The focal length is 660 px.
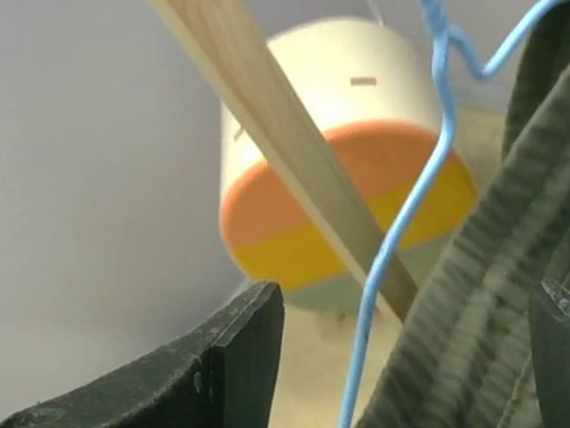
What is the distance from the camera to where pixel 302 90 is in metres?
0.573

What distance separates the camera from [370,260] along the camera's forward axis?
1.069 feet

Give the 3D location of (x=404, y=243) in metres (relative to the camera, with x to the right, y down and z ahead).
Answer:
(0.113, 0.028, 0.612)

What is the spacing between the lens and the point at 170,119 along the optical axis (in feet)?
2.447

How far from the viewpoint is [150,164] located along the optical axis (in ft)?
2.450

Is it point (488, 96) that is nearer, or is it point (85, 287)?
point (85, 287)

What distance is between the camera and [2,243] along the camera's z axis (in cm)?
67.6

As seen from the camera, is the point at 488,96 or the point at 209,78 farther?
the point at 488,96

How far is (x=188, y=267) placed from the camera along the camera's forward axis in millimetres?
823

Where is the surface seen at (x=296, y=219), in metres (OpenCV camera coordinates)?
(0.012, 0.005, 0.581)

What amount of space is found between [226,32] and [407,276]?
17.6 cm

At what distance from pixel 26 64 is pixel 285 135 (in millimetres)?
446

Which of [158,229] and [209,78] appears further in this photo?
[158,229]

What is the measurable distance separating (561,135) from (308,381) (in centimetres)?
52.6

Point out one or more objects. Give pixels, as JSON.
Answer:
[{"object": "hanger wire", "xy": [410, 201]}]

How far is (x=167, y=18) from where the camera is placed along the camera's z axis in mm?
222

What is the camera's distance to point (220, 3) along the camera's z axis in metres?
0.226

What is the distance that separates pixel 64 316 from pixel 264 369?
0.650 metres
